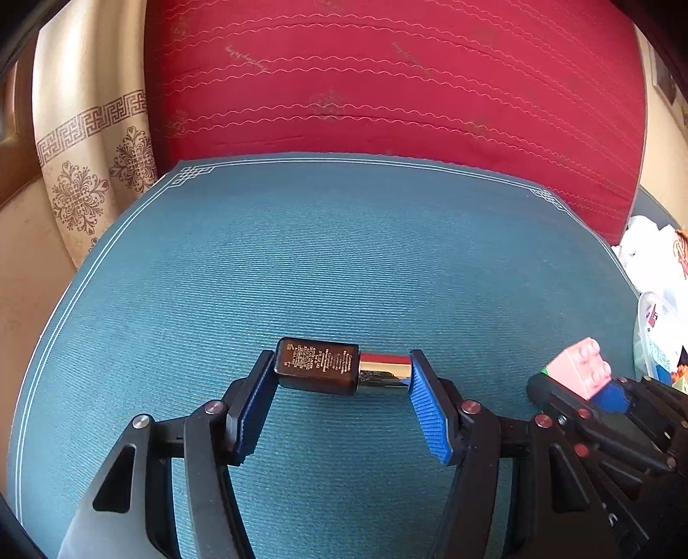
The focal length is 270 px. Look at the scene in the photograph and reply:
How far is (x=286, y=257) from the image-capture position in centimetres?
21.3

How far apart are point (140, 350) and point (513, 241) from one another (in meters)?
0.37

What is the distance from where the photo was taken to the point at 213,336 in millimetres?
156

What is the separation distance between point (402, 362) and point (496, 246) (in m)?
0.21

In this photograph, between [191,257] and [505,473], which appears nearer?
[505,473]

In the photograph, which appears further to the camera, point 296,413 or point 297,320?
point 297,320

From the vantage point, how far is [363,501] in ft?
0.31

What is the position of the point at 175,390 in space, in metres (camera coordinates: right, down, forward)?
(-0.097, 0.061, 0.126)

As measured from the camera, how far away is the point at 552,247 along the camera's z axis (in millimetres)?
252

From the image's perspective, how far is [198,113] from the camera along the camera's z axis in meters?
0.39

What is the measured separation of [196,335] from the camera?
0.509 feet

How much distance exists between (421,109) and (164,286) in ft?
1.70

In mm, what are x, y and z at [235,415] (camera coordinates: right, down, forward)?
(-32, 40, 71)

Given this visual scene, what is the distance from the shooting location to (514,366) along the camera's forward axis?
0.14m

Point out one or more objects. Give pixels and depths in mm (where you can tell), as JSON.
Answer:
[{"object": "teal mat", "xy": [301, 241], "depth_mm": 229}, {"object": "red cushion", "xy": [387, 86], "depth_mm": 388}, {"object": "small dark bottle", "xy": [318, 366], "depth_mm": 104}, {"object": "pink brick", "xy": [578, 366]}, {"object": "shiny metal cap", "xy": [384, 372], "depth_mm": 104}, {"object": "patterned beige curtain", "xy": [86, 151]}]

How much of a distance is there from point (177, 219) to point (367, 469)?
30.1 centimetres

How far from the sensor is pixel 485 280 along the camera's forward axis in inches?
7.98

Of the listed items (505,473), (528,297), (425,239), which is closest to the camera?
(505,473)
